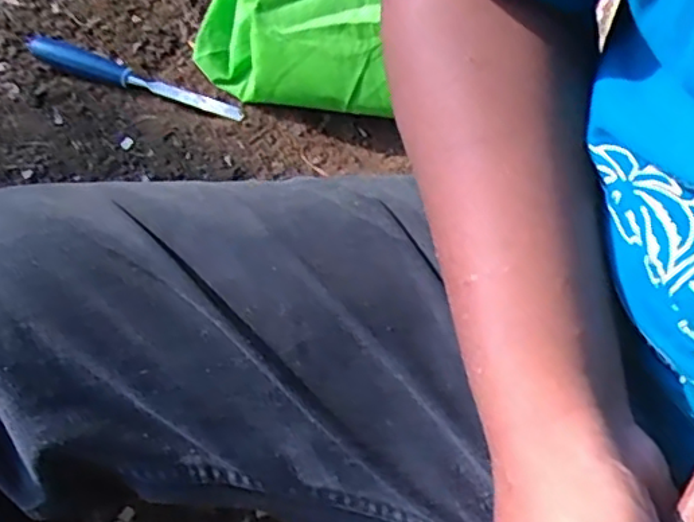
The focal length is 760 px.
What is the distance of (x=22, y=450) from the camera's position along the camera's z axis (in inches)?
15.08

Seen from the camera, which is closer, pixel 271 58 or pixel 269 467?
pixel 269 467

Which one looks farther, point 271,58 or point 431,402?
point 271,58

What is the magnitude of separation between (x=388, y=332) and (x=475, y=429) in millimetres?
61

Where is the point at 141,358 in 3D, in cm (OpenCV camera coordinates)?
(-10.0, 4.7, 36.9)

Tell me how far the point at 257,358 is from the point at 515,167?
0.154 metres

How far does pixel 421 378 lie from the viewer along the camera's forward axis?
36.0 cm

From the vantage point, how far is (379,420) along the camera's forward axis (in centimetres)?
36.2

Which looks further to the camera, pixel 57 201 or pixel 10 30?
pixel 10 30

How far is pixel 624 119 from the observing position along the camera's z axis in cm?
27.1

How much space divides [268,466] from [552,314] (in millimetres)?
182

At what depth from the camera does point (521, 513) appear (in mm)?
227

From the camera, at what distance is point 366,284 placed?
0.368m

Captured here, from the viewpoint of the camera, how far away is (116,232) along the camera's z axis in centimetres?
37.7

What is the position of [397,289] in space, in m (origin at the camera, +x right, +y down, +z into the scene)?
(0.025, 0.014, 0.368)

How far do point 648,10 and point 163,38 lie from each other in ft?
2.003

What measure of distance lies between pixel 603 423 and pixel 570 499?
0.112 feet

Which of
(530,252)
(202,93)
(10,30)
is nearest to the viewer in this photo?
(530,252)

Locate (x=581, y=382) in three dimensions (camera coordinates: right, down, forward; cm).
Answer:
(7.7, 4.0, 24.8)

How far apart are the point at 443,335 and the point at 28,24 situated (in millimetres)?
645

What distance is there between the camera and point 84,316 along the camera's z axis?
368mm

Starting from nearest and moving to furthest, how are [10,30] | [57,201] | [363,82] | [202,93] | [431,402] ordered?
[431,402] < [57,201] < [363,82] < [202,93] < [10,30]

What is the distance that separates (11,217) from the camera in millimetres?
383
